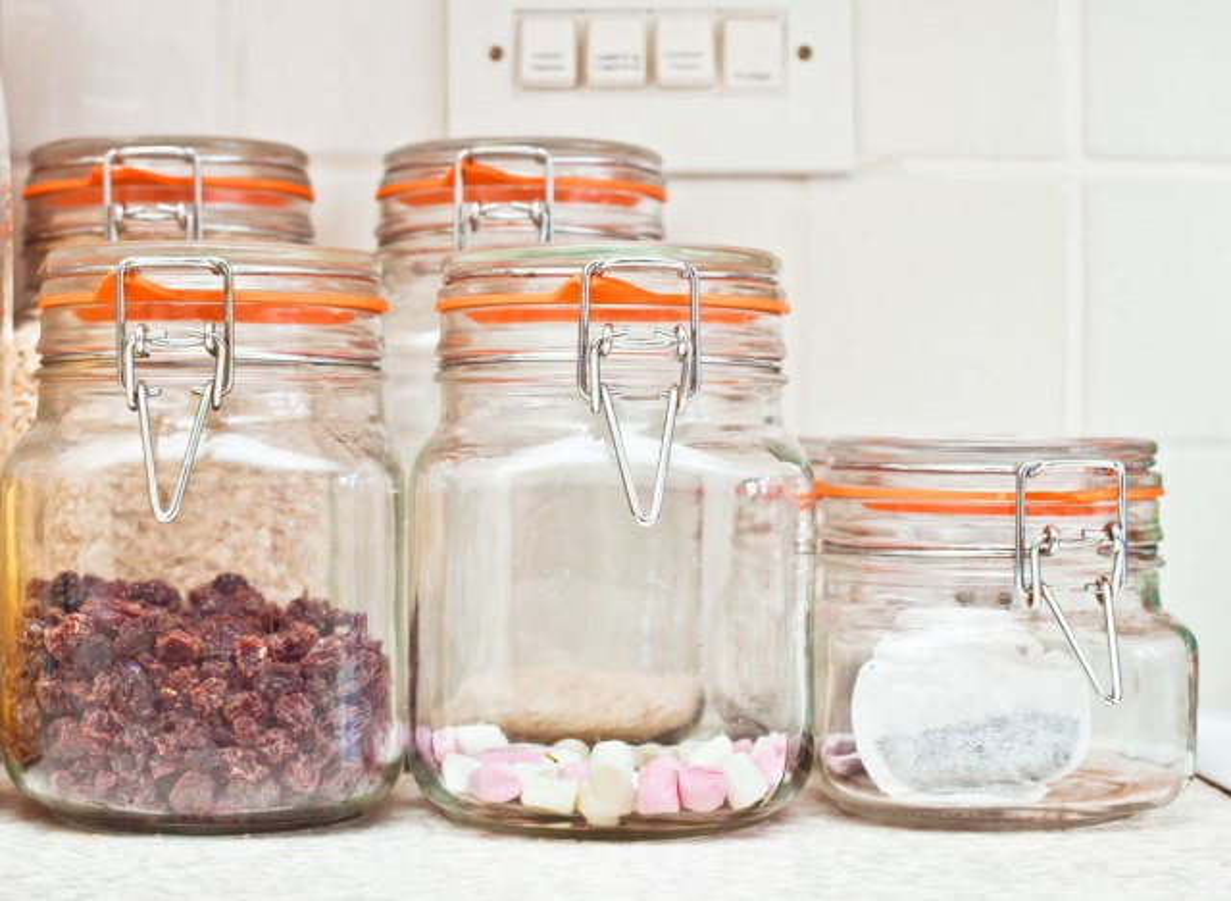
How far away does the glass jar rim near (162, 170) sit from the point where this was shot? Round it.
84 cm.
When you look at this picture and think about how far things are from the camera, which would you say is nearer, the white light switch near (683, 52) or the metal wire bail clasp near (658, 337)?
The metal wire bail clasp.
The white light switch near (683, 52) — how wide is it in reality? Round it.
2 cm.
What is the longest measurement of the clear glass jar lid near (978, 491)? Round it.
10 cm.
